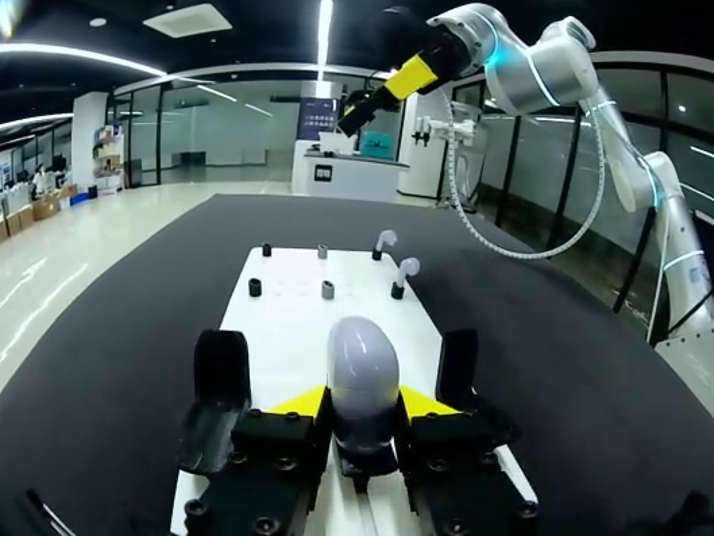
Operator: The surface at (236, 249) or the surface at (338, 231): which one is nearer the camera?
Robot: The surface at (236, 249)
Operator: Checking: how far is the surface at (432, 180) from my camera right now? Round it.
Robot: 157 inches
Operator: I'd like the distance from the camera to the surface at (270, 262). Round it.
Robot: 12 inches
